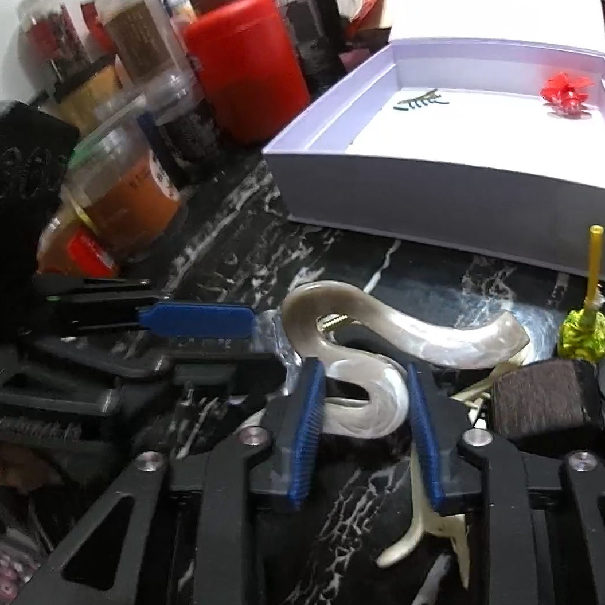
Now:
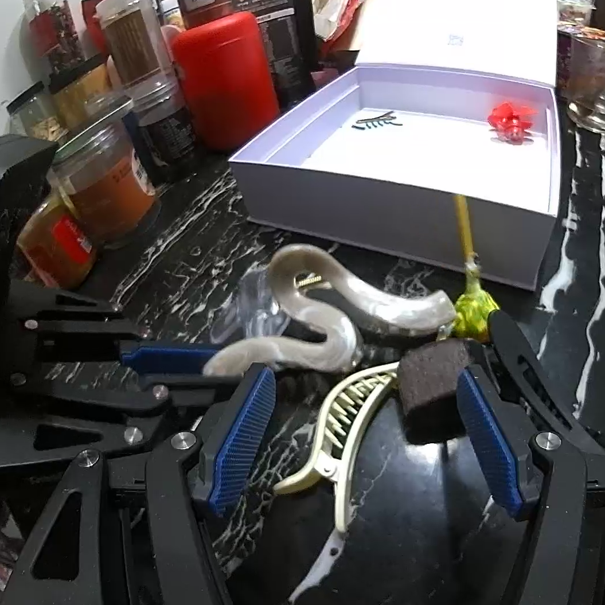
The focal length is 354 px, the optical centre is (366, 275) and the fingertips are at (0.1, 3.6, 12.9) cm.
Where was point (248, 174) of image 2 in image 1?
[285, 166]
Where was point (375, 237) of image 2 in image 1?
[444, 231]
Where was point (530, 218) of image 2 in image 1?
out of view
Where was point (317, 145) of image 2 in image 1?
[358, 130]
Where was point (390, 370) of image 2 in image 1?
[481, 391]
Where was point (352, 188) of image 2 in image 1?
[409, 175]
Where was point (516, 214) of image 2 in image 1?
out of view
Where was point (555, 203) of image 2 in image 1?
out of view
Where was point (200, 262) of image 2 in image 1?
[237, 272]
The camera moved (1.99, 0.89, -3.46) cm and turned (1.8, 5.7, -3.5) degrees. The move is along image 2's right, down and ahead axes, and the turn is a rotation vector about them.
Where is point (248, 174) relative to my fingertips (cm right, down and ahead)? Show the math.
In image 1: (285, 166)
Lens distortion: small
Without the rotation = (285, 166) rotated by (-1.8, -5.7, 3.5) degrees = (255, 169)
Parallax in x = 255 - 248 = 7 px, too small to triangulate
Estimated depth ≈ 23.5 cm
Right of the camera ≈ -8.4 cm
Down from the camera ≈ -7.2 cm
Offset = (right, down, depth) - fingertips = (-8.4, -7.2, 23.5) - (0.1, 3.6, 12.9) = (-8.5, -10.8, 10.6) cm
Between the fingers? no
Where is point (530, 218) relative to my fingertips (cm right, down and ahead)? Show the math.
In image 1: out of view, so can't triangulate
Estimated depth ≈ 16.7 cm
Right of the camera ≈ 8.5 cm
Down from the camera ≈ -3.0 cm
Offset = (right, down, depth) - fingertips = (8.5, -3.0, 16.7) - (0.1, 3.6, 12.9) = (8.4, -6.6, 3.8) cm
Between the fingers? no
